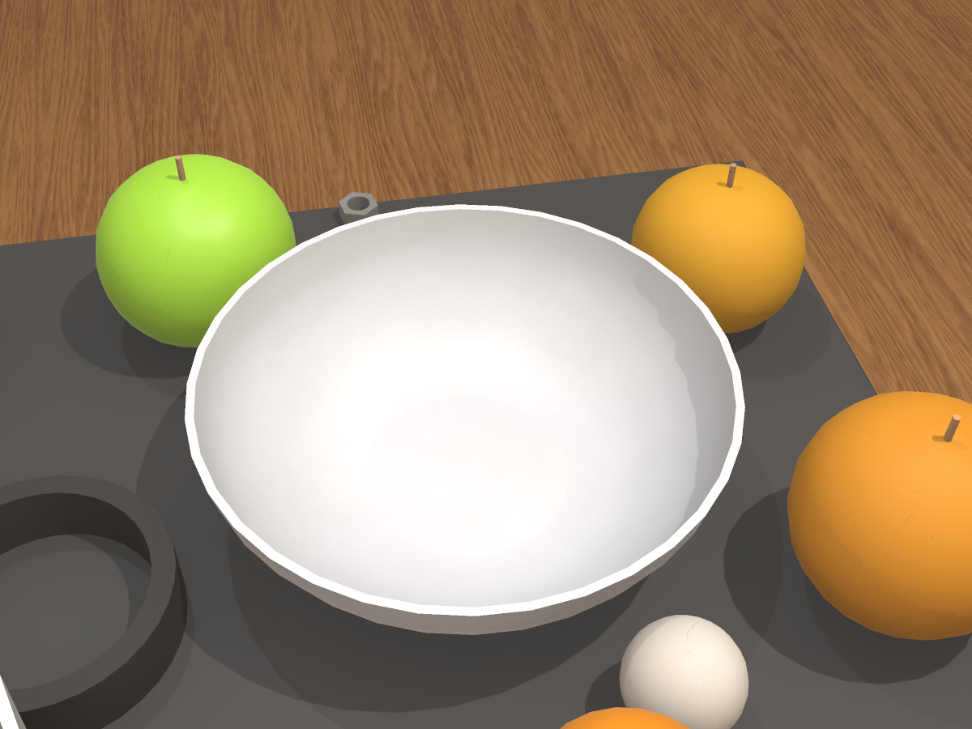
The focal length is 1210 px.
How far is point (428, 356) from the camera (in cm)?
49.0
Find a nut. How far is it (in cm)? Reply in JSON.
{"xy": [357, 206], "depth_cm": 56.8}
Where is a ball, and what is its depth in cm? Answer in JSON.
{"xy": [685, 672], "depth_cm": 35.9}
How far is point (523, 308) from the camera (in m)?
0.493
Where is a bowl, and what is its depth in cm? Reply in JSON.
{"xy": [464, 416], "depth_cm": 47.5}
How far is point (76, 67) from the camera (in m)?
1.929
